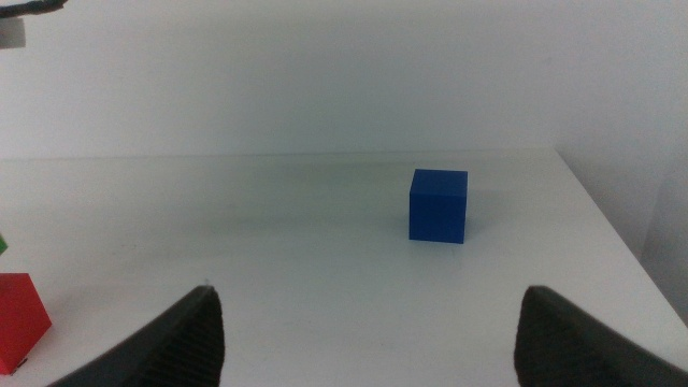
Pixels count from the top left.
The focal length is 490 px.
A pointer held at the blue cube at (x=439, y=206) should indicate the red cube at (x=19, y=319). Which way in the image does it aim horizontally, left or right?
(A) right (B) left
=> B
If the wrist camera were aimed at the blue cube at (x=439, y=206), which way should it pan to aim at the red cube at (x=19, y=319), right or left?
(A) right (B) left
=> B
